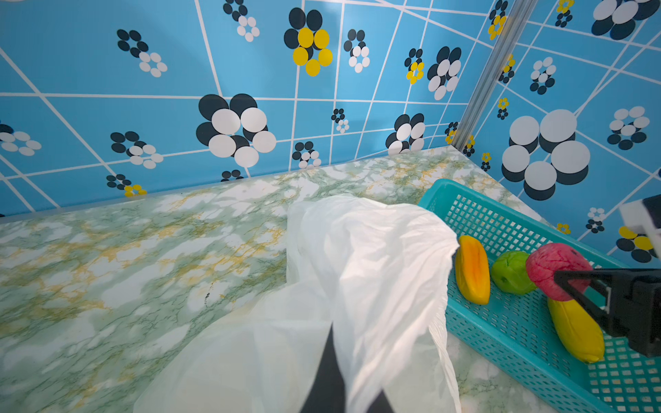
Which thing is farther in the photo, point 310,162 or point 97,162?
point 310,162

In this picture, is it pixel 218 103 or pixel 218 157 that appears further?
pixel 218 157

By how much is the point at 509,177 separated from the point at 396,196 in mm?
404

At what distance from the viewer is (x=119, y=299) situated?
0.34 metres

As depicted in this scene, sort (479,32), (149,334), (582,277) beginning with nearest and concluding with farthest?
(582,277), (149,334), (479,32)

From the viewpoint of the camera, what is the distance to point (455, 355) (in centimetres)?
35.1

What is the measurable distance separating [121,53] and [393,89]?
0.55 meters

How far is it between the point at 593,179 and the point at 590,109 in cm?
15.3

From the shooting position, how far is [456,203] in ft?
1.60

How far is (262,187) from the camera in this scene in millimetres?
551

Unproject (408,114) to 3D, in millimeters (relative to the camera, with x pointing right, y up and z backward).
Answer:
(191, 216, -696)

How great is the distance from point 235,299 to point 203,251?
11.4 cm

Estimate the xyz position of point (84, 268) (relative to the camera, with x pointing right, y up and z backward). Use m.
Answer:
(-0.415, -0.115, -0.370)

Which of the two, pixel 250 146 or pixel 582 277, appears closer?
pixel 582 277

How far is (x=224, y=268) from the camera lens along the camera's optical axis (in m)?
0.40

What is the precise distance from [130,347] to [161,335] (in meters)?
0.03

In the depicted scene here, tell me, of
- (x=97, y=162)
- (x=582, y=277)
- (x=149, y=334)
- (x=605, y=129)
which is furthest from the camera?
(x=605, y=129)

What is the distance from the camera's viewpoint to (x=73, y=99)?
0.38 metres

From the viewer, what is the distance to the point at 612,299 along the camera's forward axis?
24.2 cm

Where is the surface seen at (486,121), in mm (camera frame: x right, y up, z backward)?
(461, 213, -756)

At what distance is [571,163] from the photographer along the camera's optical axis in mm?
580

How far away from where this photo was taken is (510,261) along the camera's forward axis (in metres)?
0.41

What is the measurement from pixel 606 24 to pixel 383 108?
19.27 inches
